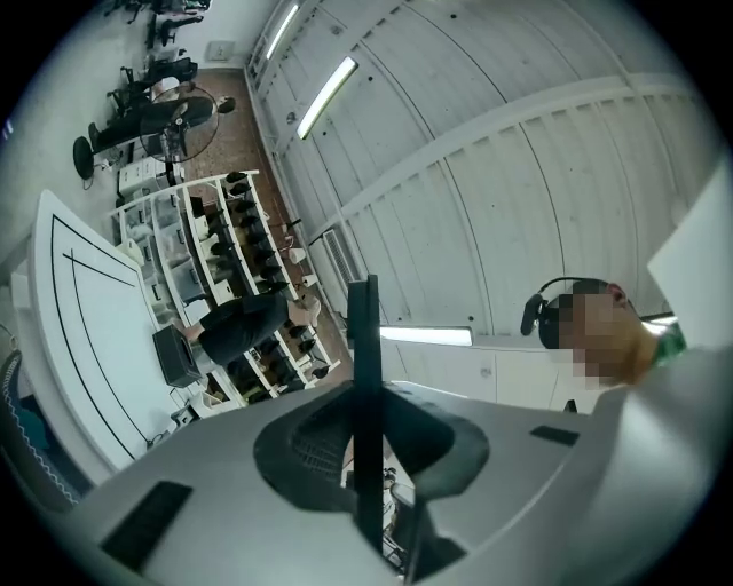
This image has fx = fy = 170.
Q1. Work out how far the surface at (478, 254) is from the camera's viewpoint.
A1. 1.54 m.

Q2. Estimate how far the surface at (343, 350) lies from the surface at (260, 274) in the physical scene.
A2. 2.20 m.

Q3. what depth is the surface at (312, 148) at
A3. 2.32 m.

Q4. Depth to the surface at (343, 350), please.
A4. 3.45 m.

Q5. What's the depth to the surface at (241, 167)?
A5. 2.42 m.

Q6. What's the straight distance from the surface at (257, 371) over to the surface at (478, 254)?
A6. 2.86 m.

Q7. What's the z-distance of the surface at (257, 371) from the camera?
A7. 1.85 m.

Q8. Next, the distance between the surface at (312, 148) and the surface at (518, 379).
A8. 4.56 m.

